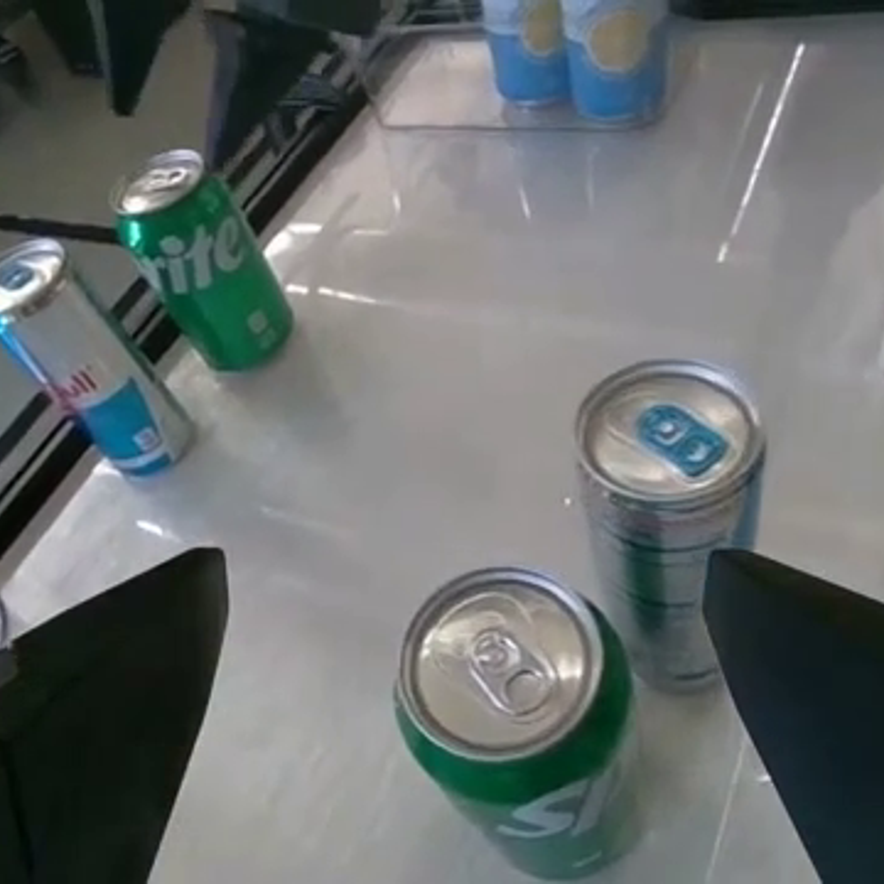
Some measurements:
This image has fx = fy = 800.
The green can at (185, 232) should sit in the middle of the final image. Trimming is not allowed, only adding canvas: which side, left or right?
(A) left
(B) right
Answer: (A)
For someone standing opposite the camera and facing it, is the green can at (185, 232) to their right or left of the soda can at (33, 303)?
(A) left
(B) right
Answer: (A)
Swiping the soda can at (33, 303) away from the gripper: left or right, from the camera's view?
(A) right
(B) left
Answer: (B)
